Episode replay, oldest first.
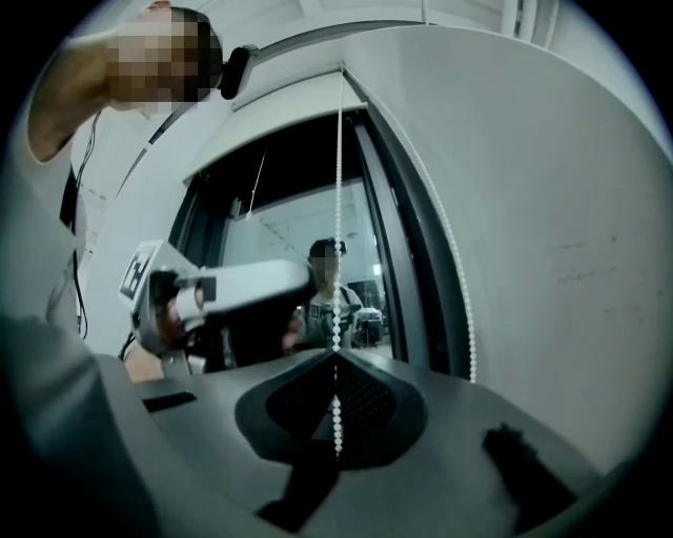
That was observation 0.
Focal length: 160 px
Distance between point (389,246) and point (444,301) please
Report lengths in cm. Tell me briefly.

12.3 cm or so.

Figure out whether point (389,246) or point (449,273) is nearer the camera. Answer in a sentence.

It's point (449,273).

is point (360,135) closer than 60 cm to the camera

Yes

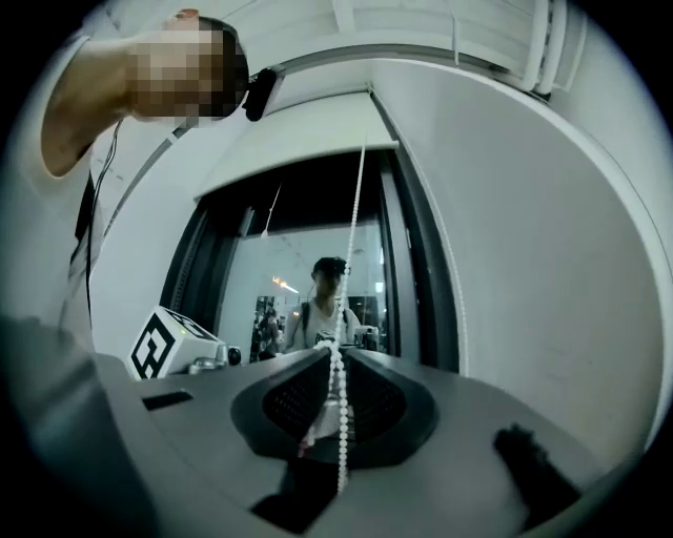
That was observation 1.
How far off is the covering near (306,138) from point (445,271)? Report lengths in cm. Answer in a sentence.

It's about 58.7 cm.

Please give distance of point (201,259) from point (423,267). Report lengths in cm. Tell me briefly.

About 69.7 cm apart.

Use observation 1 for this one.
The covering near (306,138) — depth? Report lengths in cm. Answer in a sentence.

I'd estimate 45.3 cm.

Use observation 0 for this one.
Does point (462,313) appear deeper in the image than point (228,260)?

No

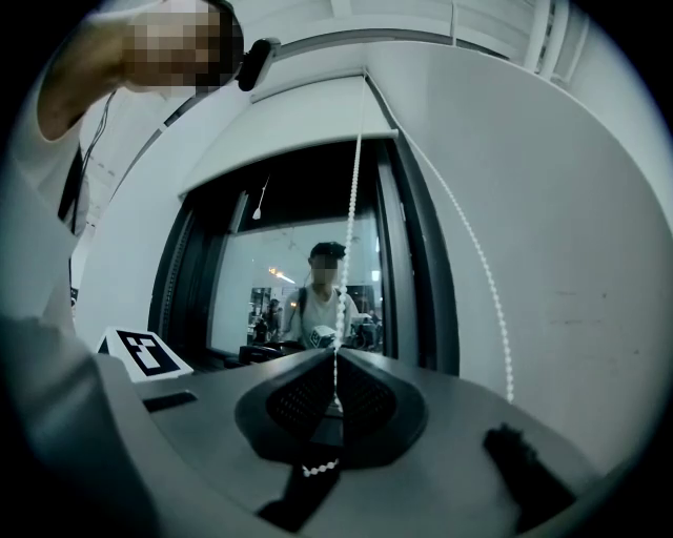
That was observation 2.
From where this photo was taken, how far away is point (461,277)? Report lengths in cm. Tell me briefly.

Somewhere near 18.1 cm.

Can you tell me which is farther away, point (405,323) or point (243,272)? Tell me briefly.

Point (243,272), by depth.

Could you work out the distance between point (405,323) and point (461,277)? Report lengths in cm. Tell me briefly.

~10.7 cm

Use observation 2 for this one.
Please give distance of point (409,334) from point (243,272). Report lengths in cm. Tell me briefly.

Looks like 58.6 cm.

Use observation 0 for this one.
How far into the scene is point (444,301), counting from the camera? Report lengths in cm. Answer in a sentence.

It's 18.2 cm away.

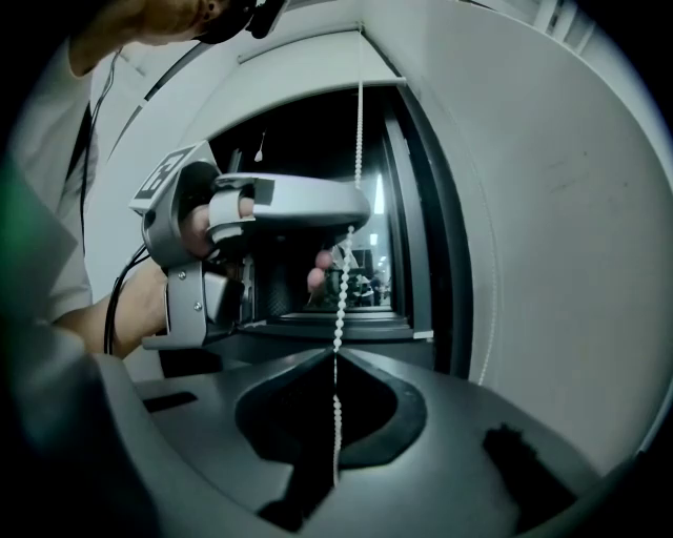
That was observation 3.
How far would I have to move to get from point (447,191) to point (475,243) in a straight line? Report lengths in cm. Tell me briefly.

approx 9.0 cm

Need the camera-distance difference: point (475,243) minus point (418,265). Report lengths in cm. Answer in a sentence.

That's about -6.3 cm.

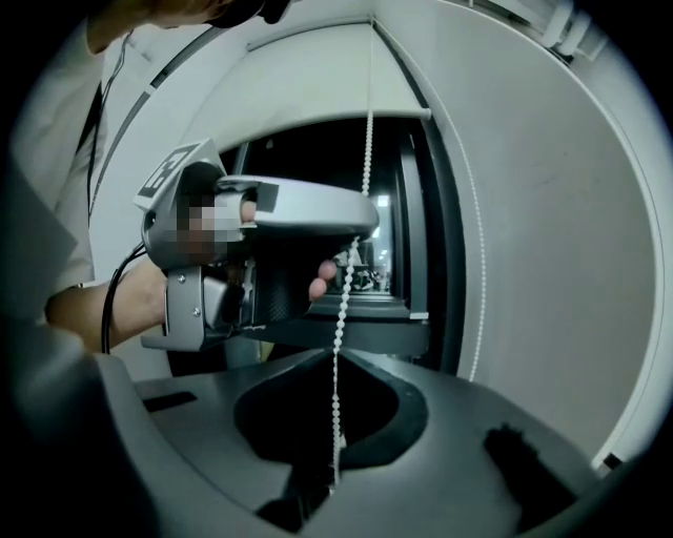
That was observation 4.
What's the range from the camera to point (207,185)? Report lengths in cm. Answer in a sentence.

The camera is 10.1 cm from point (207,185).

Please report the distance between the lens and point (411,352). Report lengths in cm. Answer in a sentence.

It's roughly 26.1 cm from the lens.

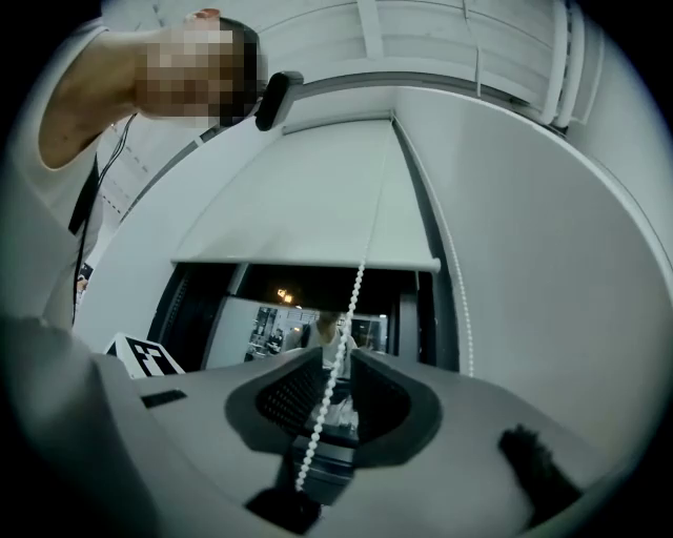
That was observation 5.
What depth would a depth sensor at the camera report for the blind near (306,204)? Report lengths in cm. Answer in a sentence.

It's 34.2 cm away.

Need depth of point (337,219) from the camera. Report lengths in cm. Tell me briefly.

Close to 29.9 cm.

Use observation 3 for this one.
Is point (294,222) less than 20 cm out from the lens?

Yes

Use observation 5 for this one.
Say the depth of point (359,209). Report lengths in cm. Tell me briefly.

30.4 cm from the camera.

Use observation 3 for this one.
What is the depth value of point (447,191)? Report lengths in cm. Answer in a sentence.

The depth is 19.9 cm.

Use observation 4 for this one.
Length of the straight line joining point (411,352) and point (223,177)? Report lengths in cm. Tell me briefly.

Estimated: 36.3 cm.

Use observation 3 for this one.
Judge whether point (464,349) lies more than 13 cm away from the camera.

Yes

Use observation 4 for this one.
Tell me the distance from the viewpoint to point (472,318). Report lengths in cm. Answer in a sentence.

Its depth is about 18.5 cm.

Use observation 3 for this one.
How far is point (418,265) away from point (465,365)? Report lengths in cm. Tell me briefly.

approx 17.0 cm

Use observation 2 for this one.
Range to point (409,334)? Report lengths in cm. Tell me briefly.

Depth: 22.6 cm.

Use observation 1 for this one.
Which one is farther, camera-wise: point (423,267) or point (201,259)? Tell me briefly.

point (201,259)

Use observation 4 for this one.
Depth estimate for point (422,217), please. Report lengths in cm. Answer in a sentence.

I'd say 25.8 cm.

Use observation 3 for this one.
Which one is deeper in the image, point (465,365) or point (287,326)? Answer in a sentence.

Point (287,326) is further away.

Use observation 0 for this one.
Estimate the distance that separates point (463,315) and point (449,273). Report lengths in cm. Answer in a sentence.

It comes to 5.9 cm.

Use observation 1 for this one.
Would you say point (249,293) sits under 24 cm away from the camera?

No

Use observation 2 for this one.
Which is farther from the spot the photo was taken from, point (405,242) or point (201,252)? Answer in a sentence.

It's point (201,252).

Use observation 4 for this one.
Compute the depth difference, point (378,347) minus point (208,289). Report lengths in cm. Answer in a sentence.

It's 17.3 cm deeper.

